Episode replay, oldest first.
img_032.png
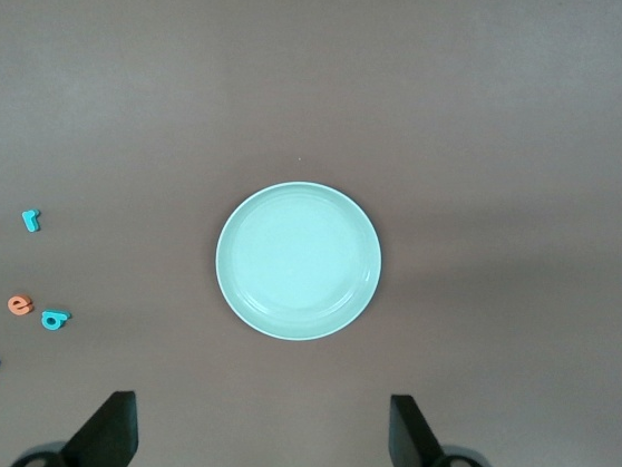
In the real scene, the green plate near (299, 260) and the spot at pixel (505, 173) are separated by 270 mm, point to point.
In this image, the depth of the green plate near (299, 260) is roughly 537 mm.
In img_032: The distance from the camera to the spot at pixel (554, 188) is 533 mm.
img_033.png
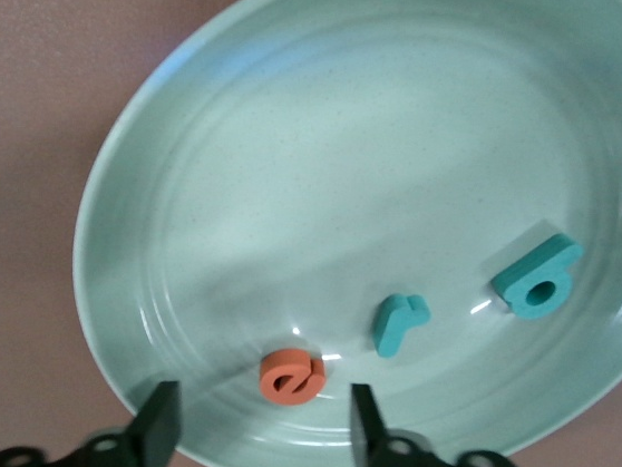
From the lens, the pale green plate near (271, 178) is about 136 mm away.
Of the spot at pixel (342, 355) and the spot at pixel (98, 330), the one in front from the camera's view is the spot at pixel (98, 330).
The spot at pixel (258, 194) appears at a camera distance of 138 mm.
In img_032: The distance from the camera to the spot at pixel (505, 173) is 527 mm.
